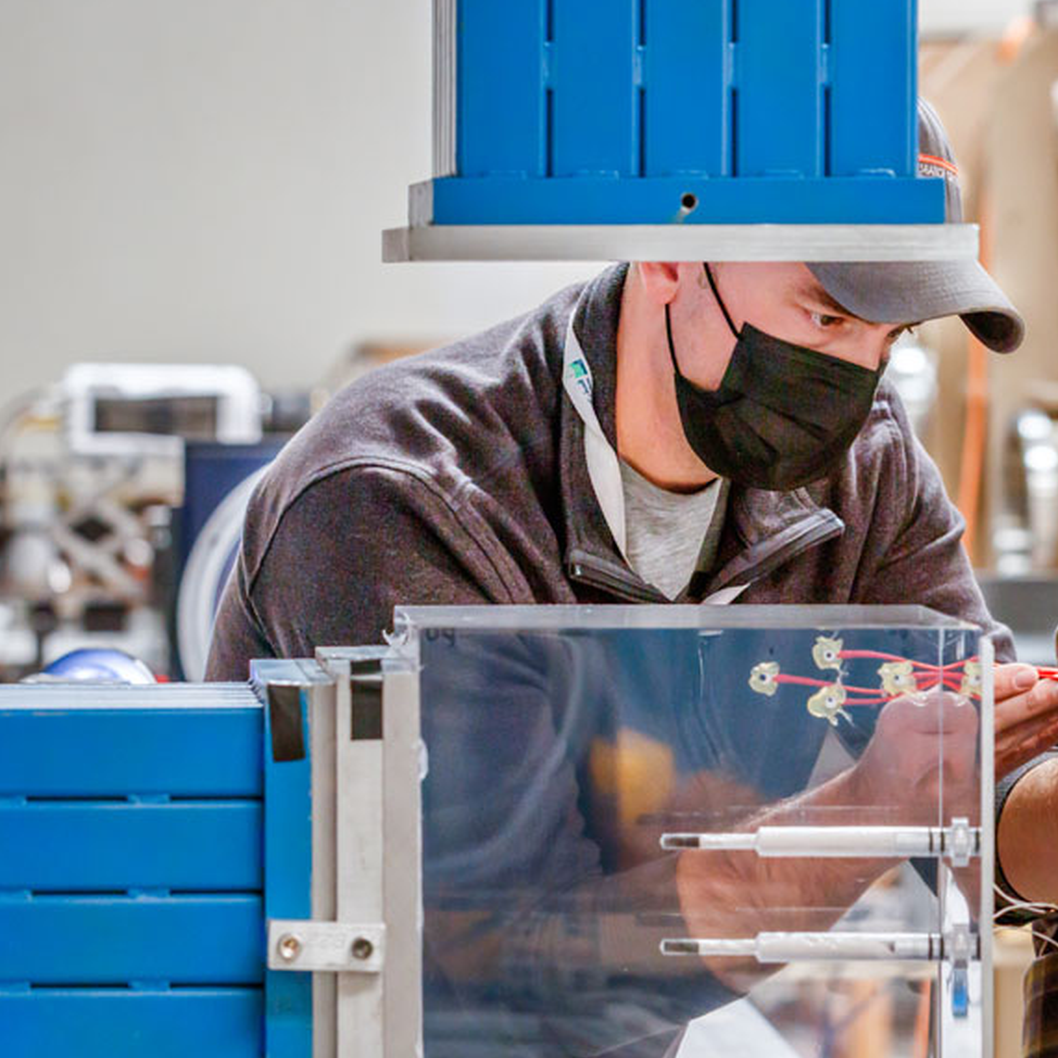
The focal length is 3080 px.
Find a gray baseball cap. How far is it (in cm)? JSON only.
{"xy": [929, 275], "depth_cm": 171.1}
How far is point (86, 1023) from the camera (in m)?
1.464
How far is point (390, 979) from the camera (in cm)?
145.5
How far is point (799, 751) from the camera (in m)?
1.483
